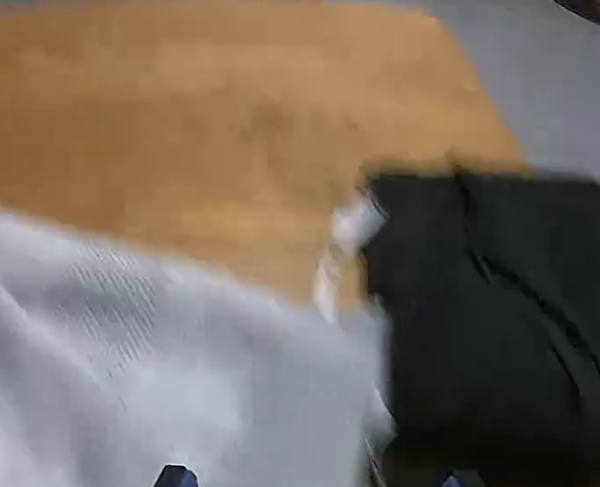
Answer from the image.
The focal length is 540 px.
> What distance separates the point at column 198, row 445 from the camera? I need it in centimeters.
23.1
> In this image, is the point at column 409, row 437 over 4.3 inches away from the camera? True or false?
true
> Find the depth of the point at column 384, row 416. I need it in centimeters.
25.0
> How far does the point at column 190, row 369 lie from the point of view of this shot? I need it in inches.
10.0
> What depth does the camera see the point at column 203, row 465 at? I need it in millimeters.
225
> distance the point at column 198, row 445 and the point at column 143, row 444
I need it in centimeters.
2.6
